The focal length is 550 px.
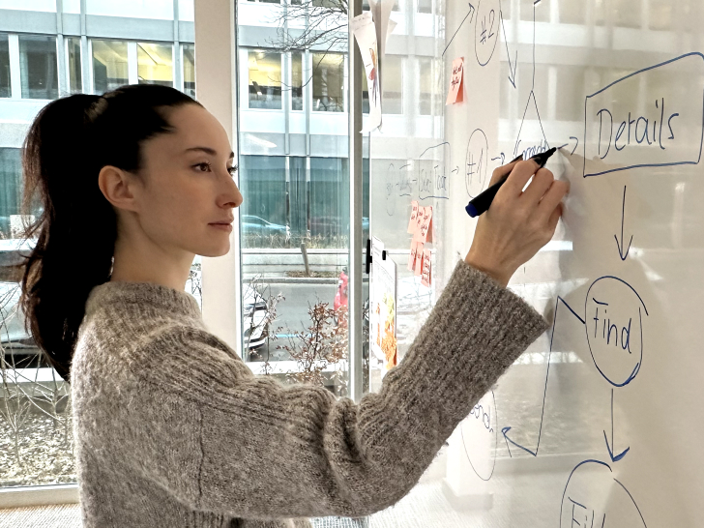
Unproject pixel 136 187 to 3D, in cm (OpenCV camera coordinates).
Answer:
(-34, -12, 86)

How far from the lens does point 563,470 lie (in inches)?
25.1

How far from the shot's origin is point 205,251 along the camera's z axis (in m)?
0.88

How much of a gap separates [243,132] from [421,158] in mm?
1326

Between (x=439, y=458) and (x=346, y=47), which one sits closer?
(x=439, y=458)

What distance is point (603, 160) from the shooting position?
0.54 meters

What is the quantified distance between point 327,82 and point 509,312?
2054 millimetres

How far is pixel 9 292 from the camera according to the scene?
7.73 ft

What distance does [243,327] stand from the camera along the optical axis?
8.03 feet

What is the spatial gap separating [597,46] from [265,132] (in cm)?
196

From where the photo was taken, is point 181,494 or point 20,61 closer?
point 181,494

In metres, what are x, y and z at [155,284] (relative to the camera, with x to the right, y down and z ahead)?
(-0.30, 0.03, 0.83)

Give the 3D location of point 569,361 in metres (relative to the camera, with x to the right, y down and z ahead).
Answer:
(0.25, 0.11, 0.62)

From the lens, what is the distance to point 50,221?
910 millimetres

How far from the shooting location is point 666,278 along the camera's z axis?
18.3 inches

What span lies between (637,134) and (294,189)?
6.72 ft

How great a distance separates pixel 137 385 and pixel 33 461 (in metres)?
2.30

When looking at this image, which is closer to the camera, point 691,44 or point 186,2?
point 691,44

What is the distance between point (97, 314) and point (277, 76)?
1833 millimetres

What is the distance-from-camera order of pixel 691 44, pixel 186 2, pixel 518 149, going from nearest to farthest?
pixel 691 44
pixel 518 149
pixel 186 2

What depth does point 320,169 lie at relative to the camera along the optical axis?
8.09ft

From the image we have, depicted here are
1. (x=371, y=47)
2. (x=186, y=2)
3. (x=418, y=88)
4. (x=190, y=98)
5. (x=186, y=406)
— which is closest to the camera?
(x=186, y=406)

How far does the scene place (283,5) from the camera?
2.35 m
